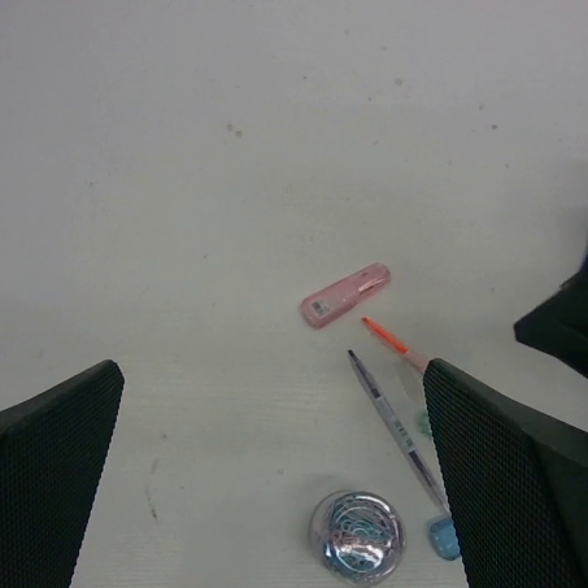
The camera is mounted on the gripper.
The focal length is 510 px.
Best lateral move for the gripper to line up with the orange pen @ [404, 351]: right.
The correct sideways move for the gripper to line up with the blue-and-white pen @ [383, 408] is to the right.
